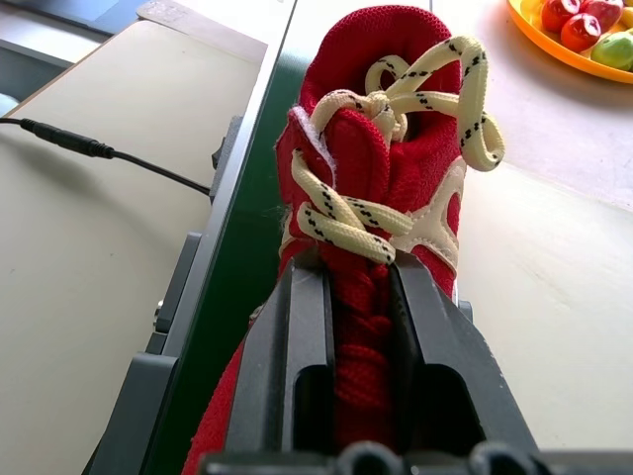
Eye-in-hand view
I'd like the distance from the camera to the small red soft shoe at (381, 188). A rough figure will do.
Maybe 8 cm.
